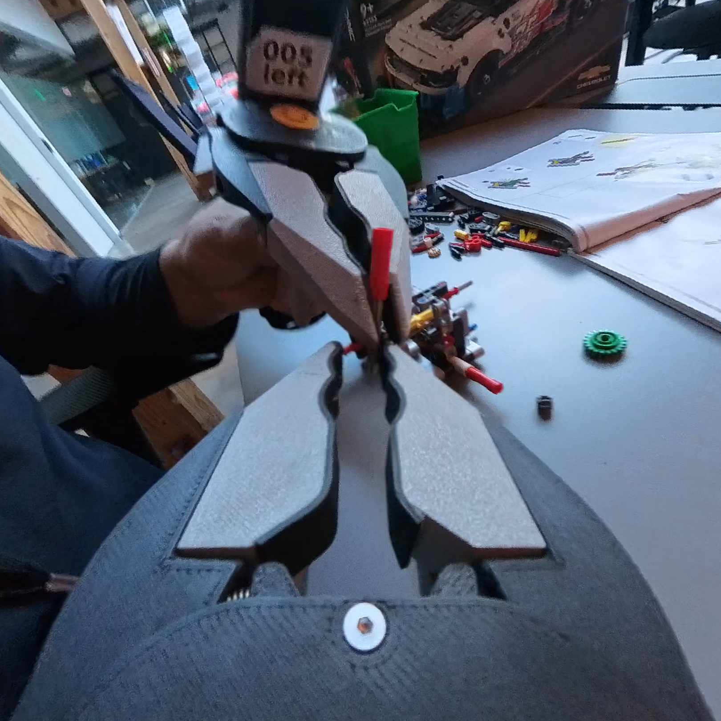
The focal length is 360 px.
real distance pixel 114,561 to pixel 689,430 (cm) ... 22.5
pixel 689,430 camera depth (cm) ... 16.7
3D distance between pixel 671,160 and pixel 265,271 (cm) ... 38.0
